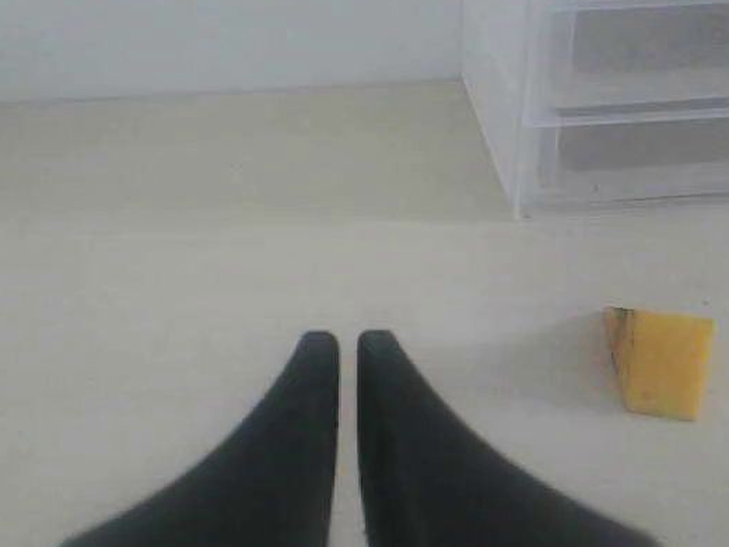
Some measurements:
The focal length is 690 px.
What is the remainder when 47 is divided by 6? The remainder is 5.
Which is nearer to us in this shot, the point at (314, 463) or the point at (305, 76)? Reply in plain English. The point at (314, 463) is in front.
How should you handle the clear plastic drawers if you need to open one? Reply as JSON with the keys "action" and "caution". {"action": "pull the drawer straight out slowly", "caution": "use gentle force so the plastic unit doesn't tip or slide"}
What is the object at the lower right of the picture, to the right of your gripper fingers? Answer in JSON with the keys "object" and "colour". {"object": "small block that looks like a sponge", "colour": "yellow-orange"}
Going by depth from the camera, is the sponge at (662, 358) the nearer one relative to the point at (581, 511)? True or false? False.
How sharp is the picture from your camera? The picture is rather soft and slightly blurry, with muted, hazy colours.
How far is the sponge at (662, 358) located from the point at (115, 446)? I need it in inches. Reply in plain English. My estimate is 10.3 inches.
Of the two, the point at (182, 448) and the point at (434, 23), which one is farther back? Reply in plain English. Probably the point at (434, 23).
